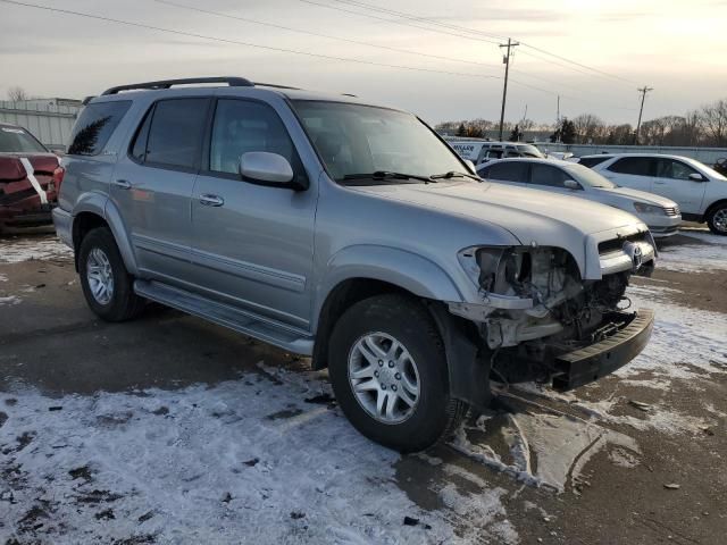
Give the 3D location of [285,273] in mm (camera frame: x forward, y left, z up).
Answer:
(3750, 480, -4)

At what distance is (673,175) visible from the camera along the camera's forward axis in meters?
13.7

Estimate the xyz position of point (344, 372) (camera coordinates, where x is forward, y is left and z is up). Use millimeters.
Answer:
(3471, 107, -574)

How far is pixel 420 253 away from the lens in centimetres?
306

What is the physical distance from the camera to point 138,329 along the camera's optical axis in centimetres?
536

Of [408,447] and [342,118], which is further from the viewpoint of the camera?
[342,118]

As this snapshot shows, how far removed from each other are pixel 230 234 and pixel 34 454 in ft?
5.62

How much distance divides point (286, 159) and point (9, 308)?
3.85 meters

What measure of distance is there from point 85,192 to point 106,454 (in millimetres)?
2978

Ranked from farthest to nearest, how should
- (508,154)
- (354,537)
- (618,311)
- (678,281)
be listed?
(508,154) > (678,281) > (618,311) > (354,537)

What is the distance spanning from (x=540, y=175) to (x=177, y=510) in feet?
32.5

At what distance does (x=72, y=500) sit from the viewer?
2.82 meters

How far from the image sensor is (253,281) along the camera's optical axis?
3.98 meters

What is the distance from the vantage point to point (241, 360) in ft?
15.3

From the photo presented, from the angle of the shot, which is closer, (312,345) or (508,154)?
(312,345)

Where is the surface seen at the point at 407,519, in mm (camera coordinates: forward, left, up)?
(2766, -199, -1124)

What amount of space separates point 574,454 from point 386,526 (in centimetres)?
130

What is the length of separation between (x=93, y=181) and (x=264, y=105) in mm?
2143

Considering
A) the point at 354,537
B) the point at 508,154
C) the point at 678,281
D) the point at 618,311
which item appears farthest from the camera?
the point at 508,154

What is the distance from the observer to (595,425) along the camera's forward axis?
12.5 ft

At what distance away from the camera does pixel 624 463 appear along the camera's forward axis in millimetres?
3365

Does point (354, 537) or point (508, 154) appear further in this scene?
point (508, 154)

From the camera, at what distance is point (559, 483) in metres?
3.13
